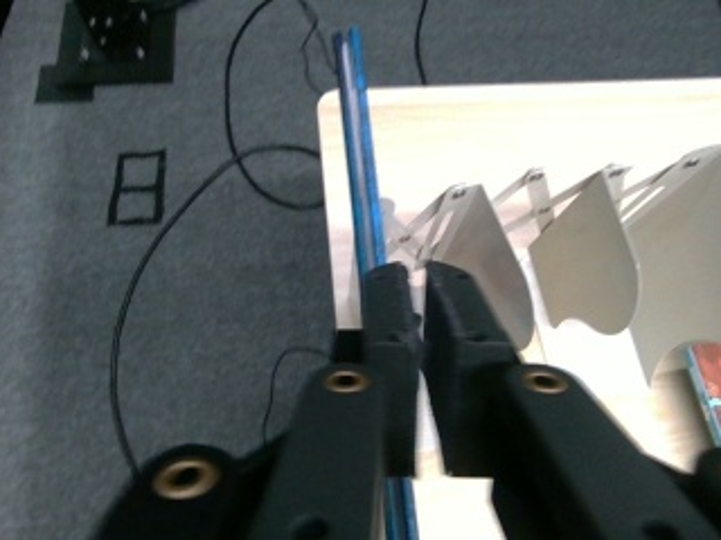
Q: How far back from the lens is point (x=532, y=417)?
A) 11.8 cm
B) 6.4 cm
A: B
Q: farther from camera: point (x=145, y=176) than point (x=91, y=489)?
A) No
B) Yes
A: B
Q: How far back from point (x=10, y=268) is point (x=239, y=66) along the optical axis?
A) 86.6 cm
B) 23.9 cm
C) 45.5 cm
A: B
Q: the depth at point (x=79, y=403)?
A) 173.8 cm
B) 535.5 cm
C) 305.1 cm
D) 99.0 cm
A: D
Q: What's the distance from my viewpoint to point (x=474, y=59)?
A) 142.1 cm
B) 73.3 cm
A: A
